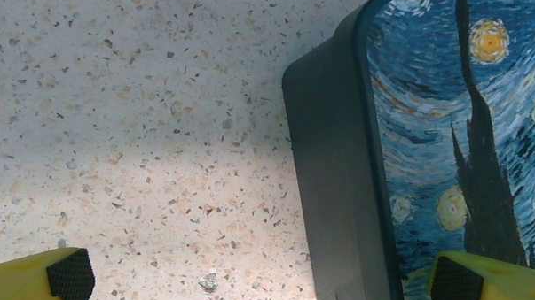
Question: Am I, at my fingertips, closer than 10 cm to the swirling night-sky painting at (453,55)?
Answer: yes

